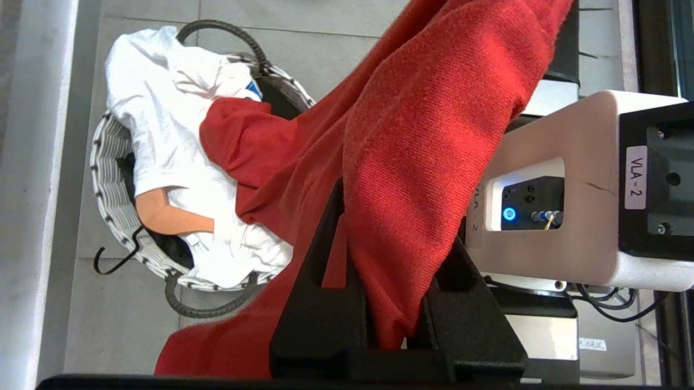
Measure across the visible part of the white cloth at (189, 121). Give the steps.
Actual span ≈ 40.3 cm
Edge pixels: (161, 29), (240, 282)
Apparent span = √((240 - 161)² + (282 - 29)²) = 265 px
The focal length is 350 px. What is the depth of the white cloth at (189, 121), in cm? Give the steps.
Depth = focal length · actual span / apparent span = 350 · 40.3 / 265 = 53.2 cm
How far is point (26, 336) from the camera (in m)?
0.692
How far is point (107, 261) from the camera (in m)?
0.817
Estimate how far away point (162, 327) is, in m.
0.825
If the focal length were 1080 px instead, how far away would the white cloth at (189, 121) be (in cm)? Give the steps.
Depth = focal length · actual span / apparent span = 1080 · 40.3 / 265 = 164.2 cm
